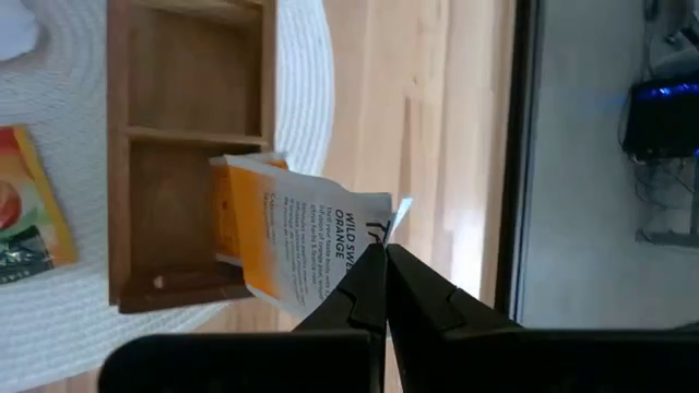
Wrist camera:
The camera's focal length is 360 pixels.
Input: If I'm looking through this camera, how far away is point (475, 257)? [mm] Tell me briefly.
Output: Point (475, 257) sits 364 mm from the camera.
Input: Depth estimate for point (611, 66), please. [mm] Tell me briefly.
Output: Point (611, 66) appears at a camera distance of 2248 mm.
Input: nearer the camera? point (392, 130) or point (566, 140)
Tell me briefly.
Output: Between point (392, 130) and point (566, 140), the one that comes first in depth is point (392, 130).
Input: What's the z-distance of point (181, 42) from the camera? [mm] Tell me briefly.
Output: From the viewpoint of this photo, point (181, 42) is 208 mm away.
